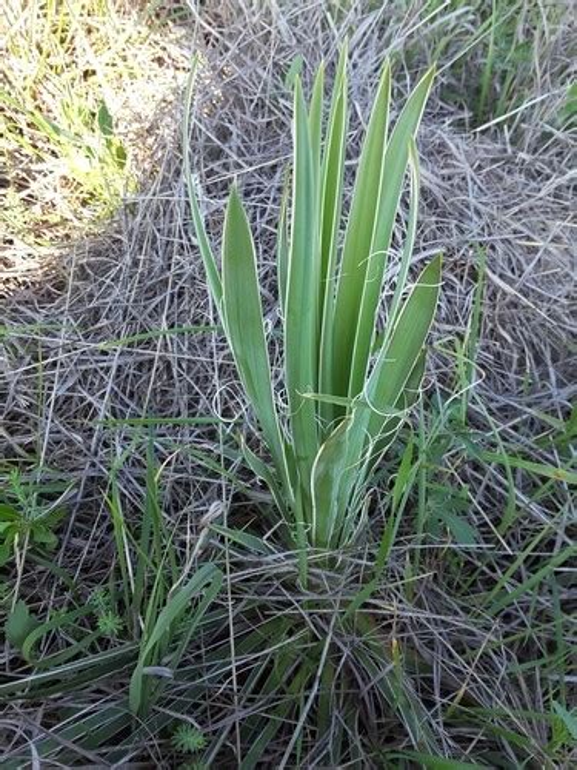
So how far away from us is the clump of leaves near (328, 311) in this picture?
around 95.4 cm

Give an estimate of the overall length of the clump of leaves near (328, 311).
around 37.0 cm

